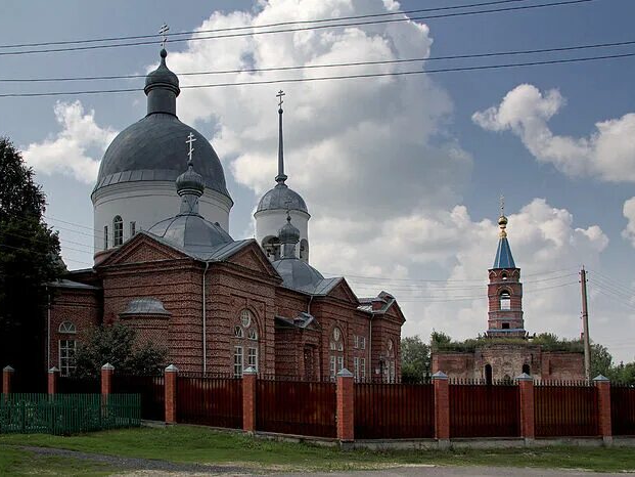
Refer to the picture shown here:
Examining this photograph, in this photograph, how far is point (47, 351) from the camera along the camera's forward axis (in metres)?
29.5

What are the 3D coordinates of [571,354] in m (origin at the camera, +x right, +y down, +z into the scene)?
(18.28, 8.37, 57.86)

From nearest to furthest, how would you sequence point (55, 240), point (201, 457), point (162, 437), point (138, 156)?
point (201, 457) → point (162, 437) → point (55, 240) → point (138, 156)

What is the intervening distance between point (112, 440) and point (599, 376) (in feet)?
46.1

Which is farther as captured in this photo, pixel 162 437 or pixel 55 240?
pixel 55 240

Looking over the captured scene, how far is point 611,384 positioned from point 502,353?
113 ft

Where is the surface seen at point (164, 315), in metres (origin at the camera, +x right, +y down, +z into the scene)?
(-5.45, 2.74, 28.44)

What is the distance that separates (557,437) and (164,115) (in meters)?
24.3

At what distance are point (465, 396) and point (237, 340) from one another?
11.4 metres

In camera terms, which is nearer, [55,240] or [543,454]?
[543,454]

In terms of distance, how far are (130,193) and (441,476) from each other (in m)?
24.3

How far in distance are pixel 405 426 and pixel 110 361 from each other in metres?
11.0

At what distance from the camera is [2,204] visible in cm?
3216

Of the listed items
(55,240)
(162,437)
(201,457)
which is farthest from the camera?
(55,240)

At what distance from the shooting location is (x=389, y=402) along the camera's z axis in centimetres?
2098

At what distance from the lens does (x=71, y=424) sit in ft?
72.6

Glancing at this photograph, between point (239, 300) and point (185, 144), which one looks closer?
point (239, 300)

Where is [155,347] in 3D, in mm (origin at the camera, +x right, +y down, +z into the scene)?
(-5683, 3830, 28162)

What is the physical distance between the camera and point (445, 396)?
21328 millimetres

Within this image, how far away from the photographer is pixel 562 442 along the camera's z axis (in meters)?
22.5

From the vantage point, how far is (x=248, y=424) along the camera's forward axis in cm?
2234

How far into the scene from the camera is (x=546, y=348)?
58075mm

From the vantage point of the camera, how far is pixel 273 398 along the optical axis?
22088mm
